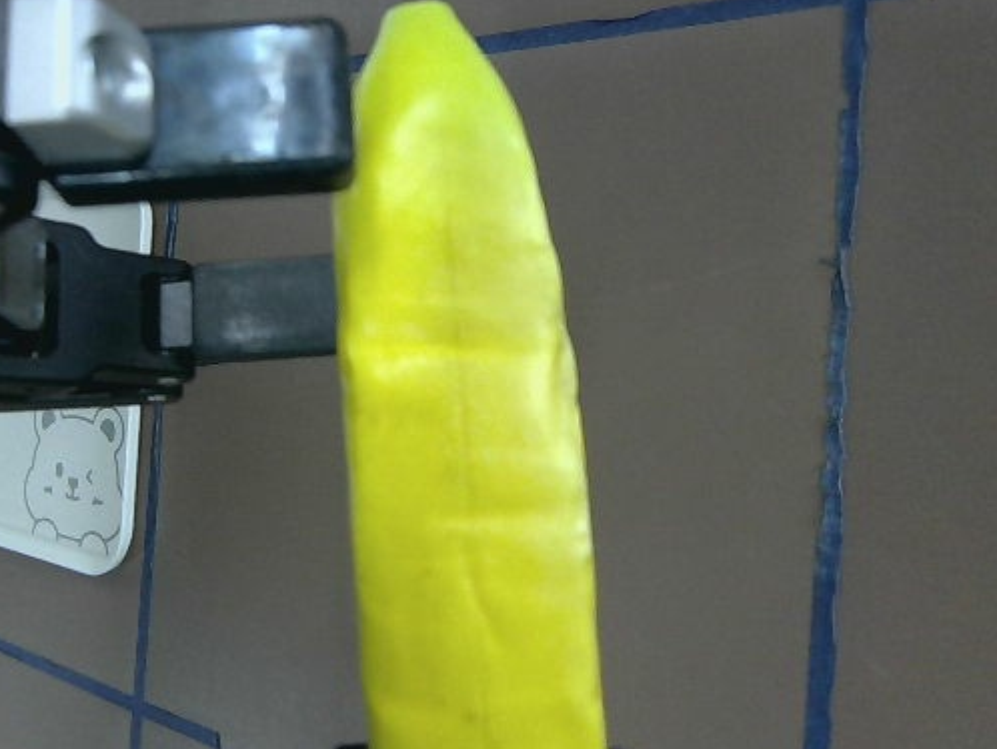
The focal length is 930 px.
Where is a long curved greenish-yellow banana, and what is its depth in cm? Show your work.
Pixel: (463, 421)
Opposite edges: (345, 406), (574, 389)
Apparent size = √((574 - 345)² + (406 - 389)²) = 230 px
Real size ≈ 3.1 cm
Depth = focal length × real size / apparent size = 930 × 3.1 / 230 = 12.5 cm
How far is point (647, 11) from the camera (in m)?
0.422
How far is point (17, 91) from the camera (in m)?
0.123
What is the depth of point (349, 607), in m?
0.501
